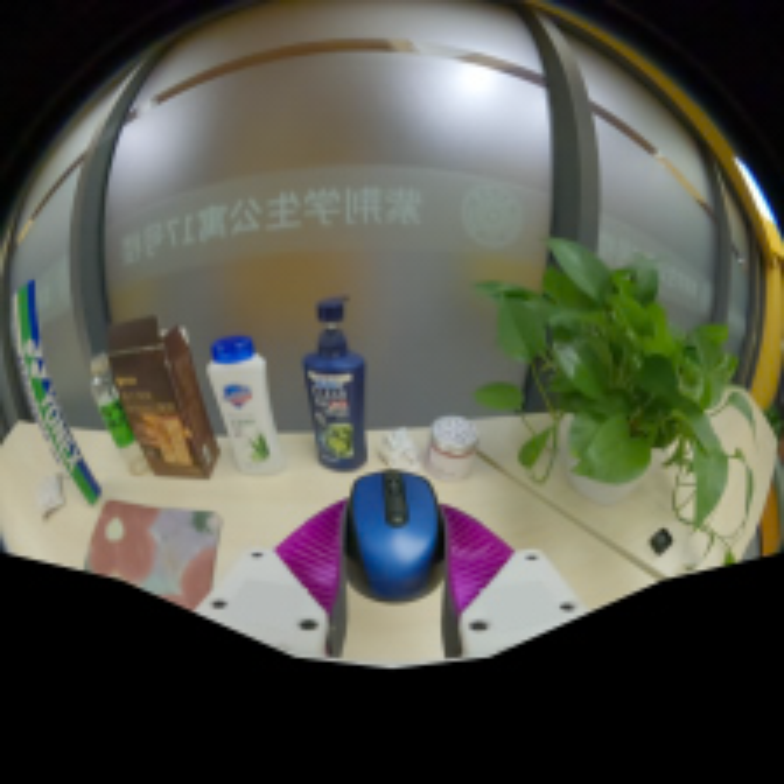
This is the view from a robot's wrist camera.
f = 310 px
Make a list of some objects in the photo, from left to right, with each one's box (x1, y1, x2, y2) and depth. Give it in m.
- brown box: [108, 315, 220, 480], 0.303 m
- white bottle with blue cap: [206, 336, 284, 472], 0.335 m
- blue pump bottle: [304, 298, 368, 472], 0.358 m
- crumpled white tissue: [378, 427, 420, 472], 0.446 m
- small white jar: [427, 416, 480, 480], 0.400 m

